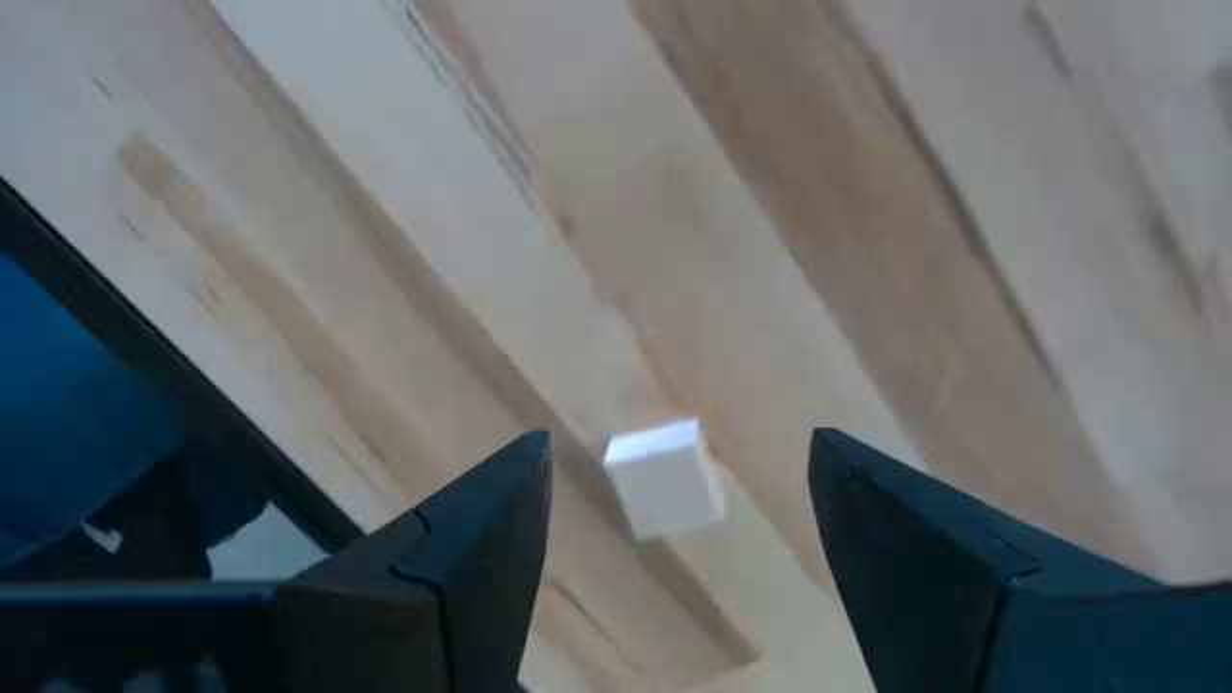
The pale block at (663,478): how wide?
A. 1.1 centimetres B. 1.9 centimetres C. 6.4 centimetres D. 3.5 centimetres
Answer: D
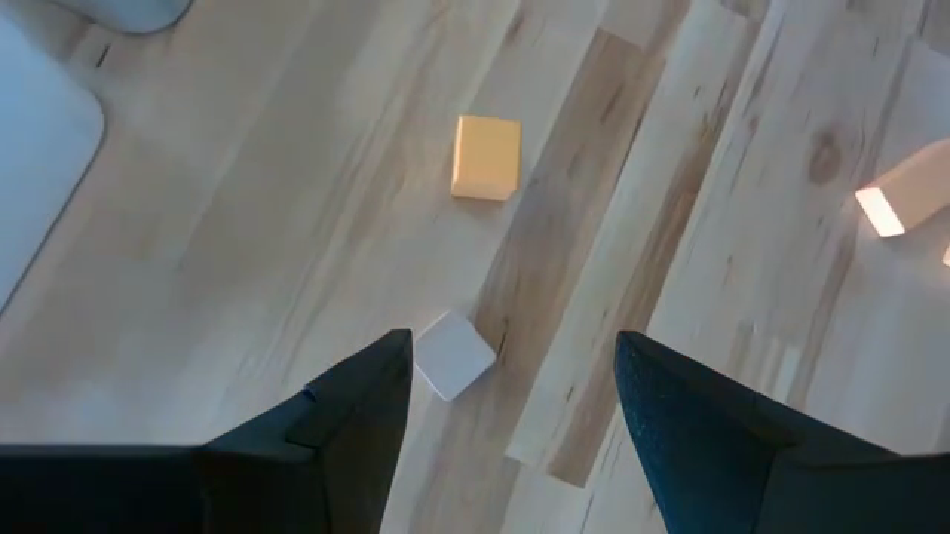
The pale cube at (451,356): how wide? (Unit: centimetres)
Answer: 2.9 centimetres
